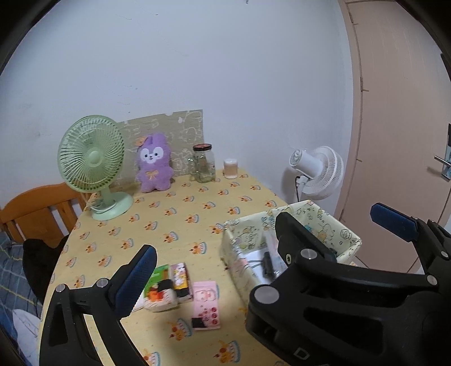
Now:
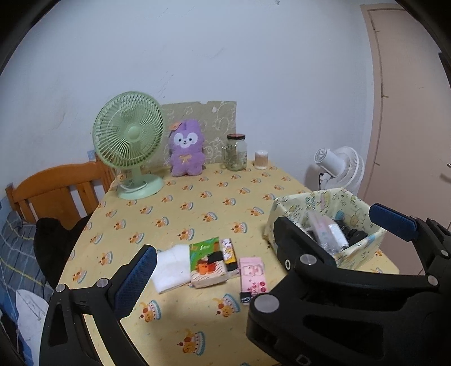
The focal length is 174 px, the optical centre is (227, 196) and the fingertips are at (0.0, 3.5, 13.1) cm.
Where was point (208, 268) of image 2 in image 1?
[158, 296]
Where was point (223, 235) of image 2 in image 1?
[181, 257]
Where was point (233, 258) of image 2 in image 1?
[185, 283]
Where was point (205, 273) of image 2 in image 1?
[154, 300]
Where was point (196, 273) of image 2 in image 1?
[147, 300]
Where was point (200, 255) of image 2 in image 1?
[151, 283]
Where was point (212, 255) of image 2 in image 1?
[162, 283]
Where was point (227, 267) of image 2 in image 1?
[178, 294]
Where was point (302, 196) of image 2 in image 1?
[258, 216]
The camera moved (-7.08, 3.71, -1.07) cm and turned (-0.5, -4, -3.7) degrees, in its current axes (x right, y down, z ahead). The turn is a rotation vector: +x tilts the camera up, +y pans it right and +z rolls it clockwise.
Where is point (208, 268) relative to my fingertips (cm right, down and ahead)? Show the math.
Same point in image 1: (158, 296)
Lens distortion: too large to triangulate
Depth ≈ 23.3 cm
Right of the camera ≈ -2.7 cm
Down from the camera ≈ 10.3 cm
From the fingertips = (right, down, depth) - fingertips = (-2.7, 10.3, 23.3) - (0.0, 3.5, 13.1) = (-2.7, 6.8, 10.2) cm
If I closed now, would that point be between the fingertips? no
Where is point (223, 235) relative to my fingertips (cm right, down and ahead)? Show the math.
Same point in image 1: (181, 257)
Lens distortion: too large to triangulate
Depth ≈ 36.1 cm
Right of the camera = (x - centre x) × depth / focal length = (223 - 227) × 36.1 / 174 = -0.8 cm
Down from the camera = (y - centre y) × depth / focal length = (235 - 196) × 36.1 / 174 = 8.1 cm
From the fingertips = (right, down, depth) - fingertips = (-0.8, 8.1, 36.1) - (0.0, 3.5, 13.1) = (-0.8, 4.6, 23.0) cm
If I closed now, would that point be between the fingertips? no
